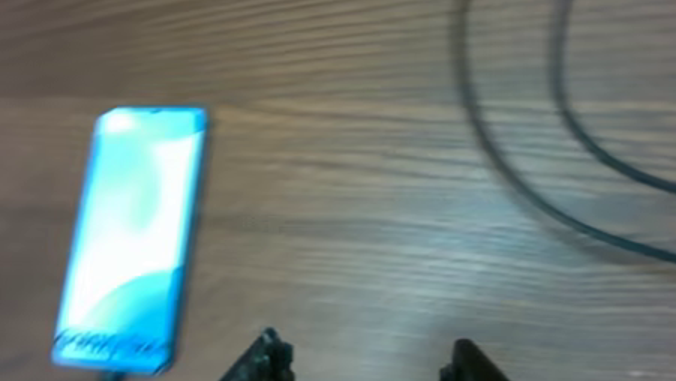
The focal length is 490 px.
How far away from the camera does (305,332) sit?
270 mm

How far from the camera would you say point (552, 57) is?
0.885 feet

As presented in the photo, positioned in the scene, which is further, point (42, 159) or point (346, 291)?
point (42, 159)

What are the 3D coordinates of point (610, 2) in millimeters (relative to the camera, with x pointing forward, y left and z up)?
(269, -159, 110)

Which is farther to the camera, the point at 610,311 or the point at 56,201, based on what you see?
the point at 56,201

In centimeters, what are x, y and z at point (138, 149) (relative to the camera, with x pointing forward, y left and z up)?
(31.2, 12.3, 2.6)

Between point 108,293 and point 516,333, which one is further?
point 108,293

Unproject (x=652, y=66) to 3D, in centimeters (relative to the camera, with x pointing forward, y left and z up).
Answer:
(25.5, -17.5, 6.9)

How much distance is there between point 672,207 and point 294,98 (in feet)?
0.722

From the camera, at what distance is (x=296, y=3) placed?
31.9 centimetres

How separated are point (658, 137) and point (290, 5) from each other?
235mm

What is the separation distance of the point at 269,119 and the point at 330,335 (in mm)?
134

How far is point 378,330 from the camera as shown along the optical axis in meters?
0.261

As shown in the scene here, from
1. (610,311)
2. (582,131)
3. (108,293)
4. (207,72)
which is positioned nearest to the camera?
(610,311)

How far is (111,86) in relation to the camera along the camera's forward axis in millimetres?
340

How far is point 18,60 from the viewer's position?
0.365 metres

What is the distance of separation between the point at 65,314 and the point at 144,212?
0.075 meters

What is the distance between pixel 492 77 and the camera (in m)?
0.276

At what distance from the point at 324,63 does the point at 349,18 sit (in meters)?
0.034

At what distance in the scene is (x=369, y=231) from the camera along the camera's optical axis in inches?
10.77

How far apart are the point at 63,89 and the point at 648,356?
1.286ft

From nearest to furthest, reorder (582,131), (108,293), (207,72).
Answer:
(582,131), (108,293), (207,72)

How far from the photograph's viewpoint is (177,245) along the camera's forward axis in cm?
29.1
